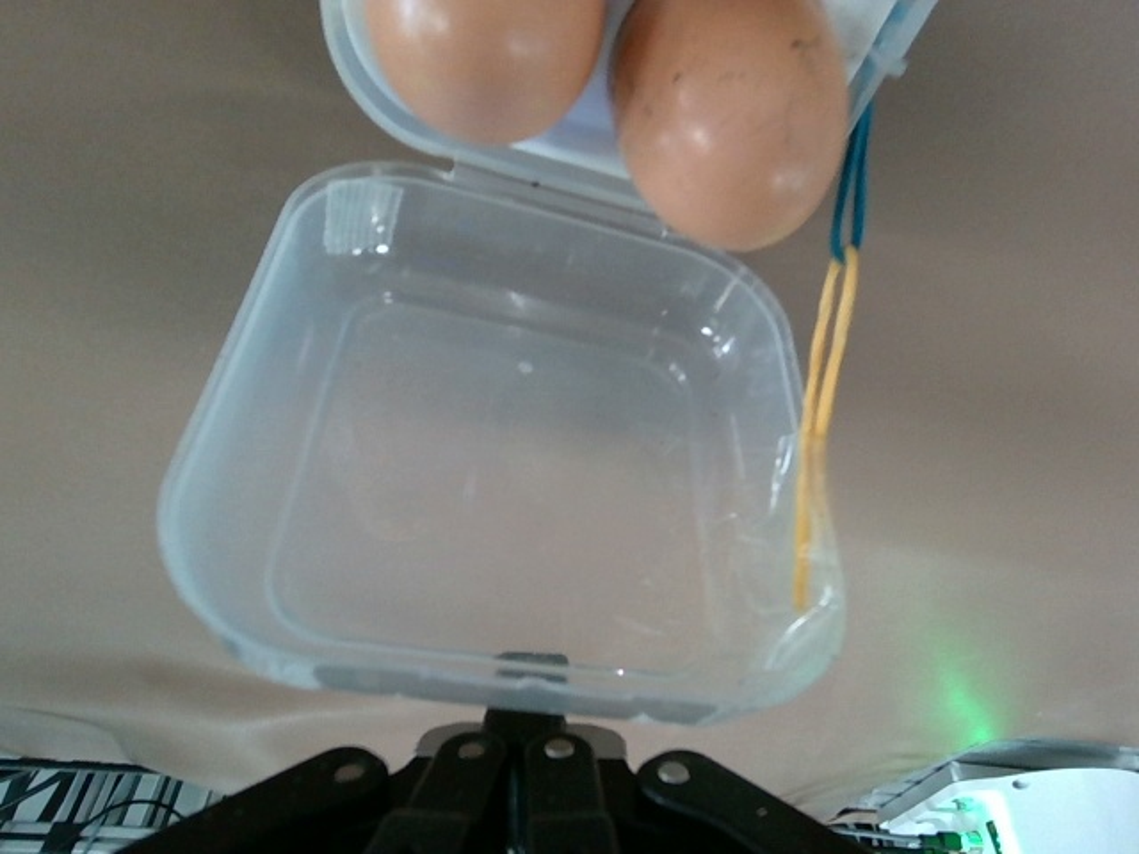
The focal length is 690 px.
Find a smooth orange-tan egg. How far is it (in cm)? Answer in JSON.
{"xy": [488, 70], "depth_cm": 11.1}
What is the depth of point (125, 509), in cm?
29.5
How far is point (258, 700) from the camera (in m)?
0.455
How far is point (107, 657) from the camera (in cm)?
40.8
